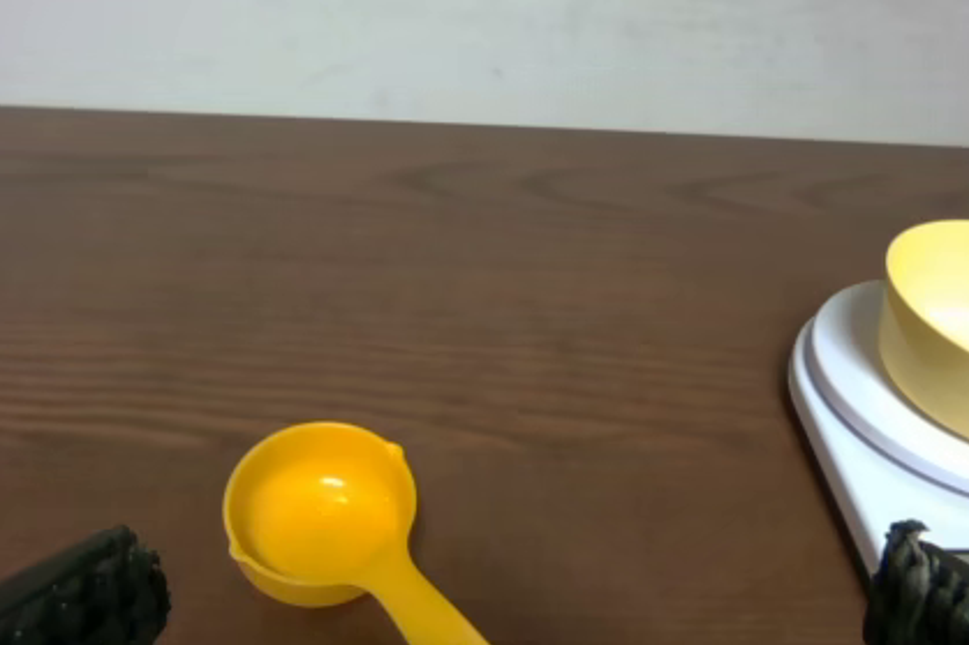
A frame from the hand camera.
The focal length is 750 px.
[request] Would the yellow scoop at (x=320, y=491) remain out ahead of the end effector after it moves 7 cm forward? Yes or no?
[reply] yes
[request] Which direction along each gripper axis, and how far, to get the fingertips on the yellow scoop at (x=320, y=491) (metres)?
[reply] left by 0.075 m / down by 0.109 m / forward by 0.151 m
